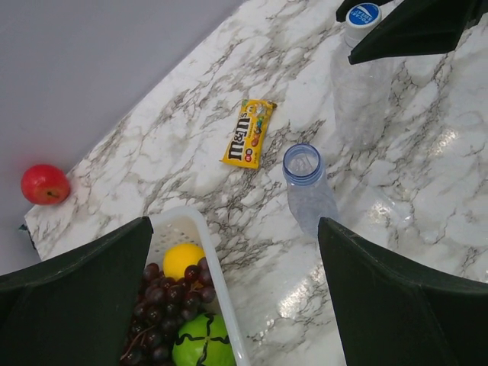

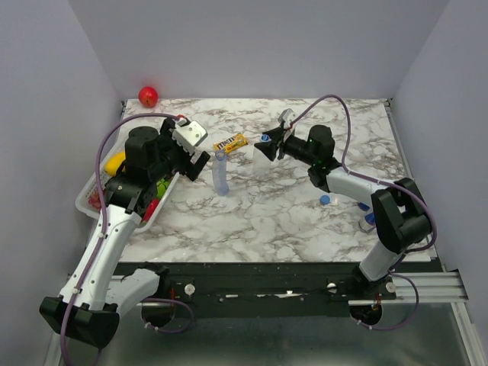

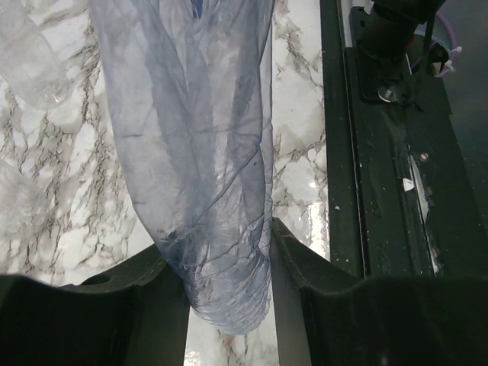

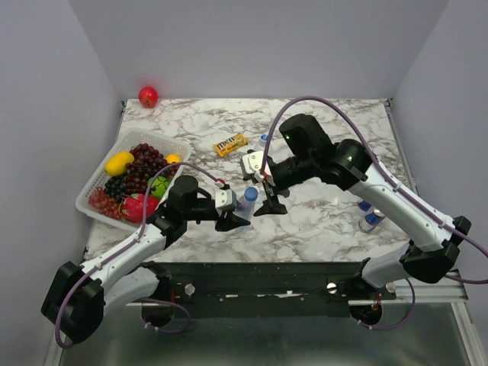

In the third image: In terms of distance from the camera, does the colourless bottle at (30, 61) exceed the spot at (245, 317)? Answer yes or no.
Yes
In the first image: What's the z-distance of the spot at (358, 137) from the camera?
Seen from the camera, the spot at (358, 137) lies at a depth of 414 millimetres.
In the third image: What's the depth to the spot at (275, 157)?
The spot at (275, 157) has a depth from the camera of 350 millimetres.
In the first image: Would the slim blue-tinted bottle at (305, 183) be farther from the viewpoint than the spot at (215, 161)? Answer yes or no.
No
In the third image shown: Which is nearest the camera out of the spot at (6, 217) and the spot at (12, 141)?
Looking at the spot at (6, 217) and the spot at (12, 141), the camera sits closer to the spot at (6, 217).
